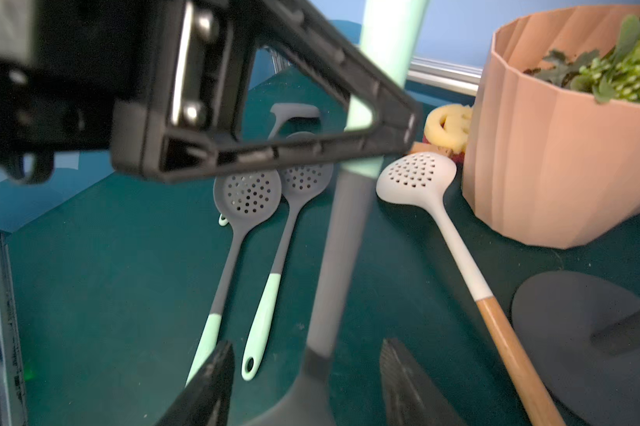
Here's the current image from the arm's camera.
how much distance between gripper fingers and the handle located at 263,316
Round it. -> 8 inches
